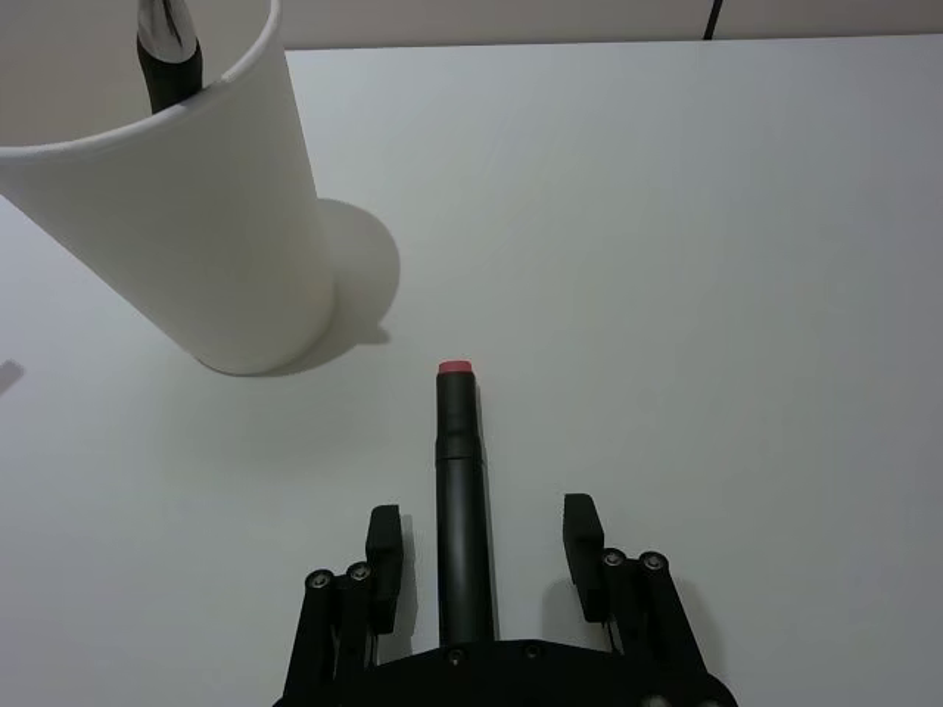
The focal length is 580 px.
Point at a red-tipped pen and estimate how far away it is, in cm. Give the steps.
Pixel: (458, 486)
Edge pixels: (436, 504), (488, 502)
Apparent size = √((488 − 436)² + (504 − 502)²) = 52 px
Actual size ≈ 1.7 cm
Depth = focal length × actual size / apparent size = 580 × 1.7 / 52 = 19.0 cm
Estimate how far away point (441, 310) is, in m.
0.234
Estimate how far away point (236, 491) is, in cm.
20.5
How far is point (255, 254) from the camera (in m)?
0.165
